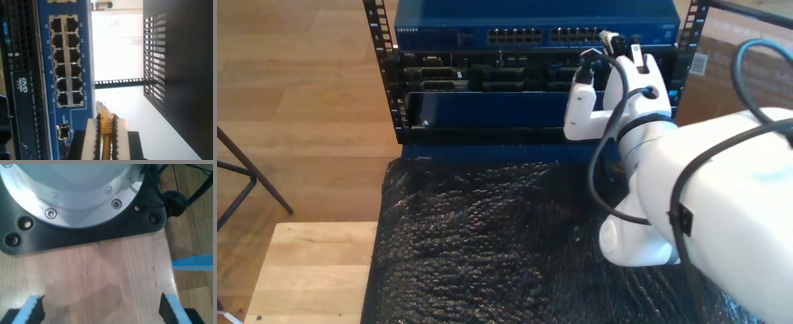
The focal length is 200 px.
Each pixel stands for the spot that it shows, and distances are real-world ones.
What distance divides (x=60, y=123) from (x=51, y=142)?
21 mm

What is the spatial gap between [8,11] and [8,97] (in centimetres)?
7.5

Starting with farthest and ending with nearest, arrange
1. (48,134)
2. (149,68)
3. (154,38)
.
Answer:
1. (149,68)
2. (154,38)
3. (48,134)

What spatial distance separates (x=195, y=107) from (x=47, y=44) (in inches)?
9.54

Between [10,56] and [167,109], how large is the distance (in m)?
0.35

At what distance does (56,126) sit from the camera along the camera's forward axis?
0.20 metres

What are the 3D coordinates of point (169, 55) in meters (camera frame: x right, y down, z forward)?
(0.120, -0.048, 0.404)

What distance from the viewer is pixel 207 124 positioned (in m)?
0.29

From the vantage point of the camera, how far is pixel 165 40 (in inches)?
16.48

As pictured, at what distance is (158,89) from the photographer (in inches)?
19.38

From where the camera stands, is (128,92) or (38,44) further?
(128,92)

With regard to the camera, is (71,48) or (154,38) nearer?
(71,48)

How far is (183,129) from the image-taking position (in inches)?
14.43

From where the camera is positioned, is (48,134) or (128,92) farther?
(128,92)

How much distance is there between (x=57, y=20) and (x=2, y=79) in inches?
2.81

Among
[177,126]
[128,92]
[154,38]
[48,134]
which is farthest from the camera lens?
[128,92]

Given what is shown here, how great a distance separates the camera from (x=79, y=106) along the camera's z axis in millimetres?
203

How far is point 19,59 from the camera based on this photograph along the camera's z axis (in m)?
0.18

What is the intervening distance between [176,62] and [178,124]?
0.382ft

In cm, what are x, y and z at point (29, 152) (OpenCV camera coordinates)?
(-7.7, 7.1, 19.7)

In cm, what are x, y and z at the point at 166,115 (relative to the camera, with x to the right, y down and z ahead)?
(12.6, 8.1, 44.9)

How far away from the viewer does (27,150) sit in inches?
7.75

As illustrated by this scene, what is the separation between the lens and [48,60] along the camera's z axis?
0.19 m
